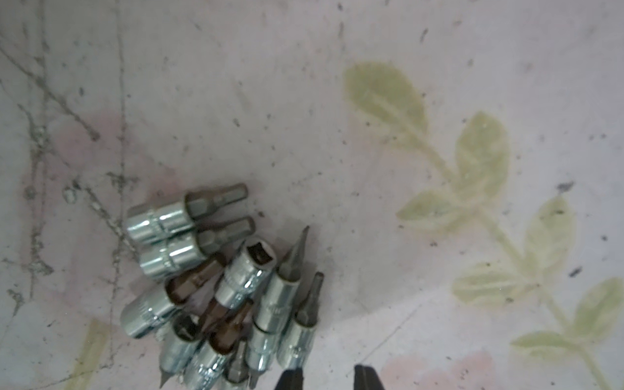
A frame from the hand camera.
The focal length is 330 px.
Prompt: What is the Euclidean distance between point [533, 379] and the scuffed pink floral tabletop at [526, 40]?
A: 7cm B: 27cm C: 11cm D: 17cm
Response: C

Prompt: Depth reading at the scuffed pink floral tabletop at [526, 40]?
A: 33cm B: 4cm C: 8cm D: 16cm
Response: C

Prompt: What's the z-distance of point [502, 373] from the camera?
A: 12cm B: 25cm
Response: A

